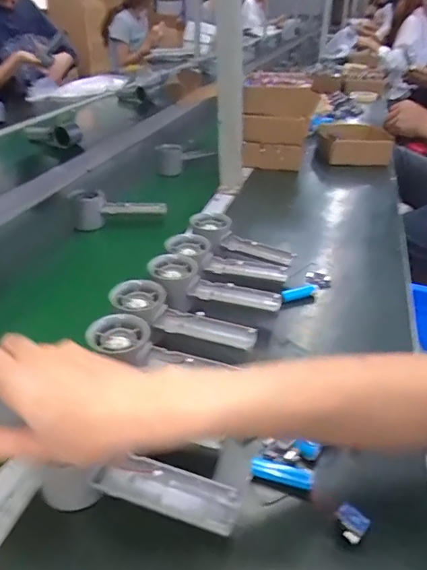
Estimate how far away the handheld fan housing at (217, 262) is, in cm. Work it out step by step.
Opposite edges: (167, 239), (284, 282)
Actual span ≈ 16.5 cm
Apparent span = √((284 − 167)² + (282 − 239)²) = 125 px
Focal length ≈ 440 px
Depth = focal length × actual span / apparent span = 440 × 16.5 / 125 = 58.1 cm
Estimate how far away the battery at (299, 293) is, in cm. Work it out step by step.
Opposite edges: (281, 298), (318, 288)
Actual span ≈ 4.9 cm
Apparent span = √((318 − 281)² + (298 − 288)²) = 38 px
Depth = focal length × actual span / apparent span = 440 × 4.9 / 38 = 56.7 cm
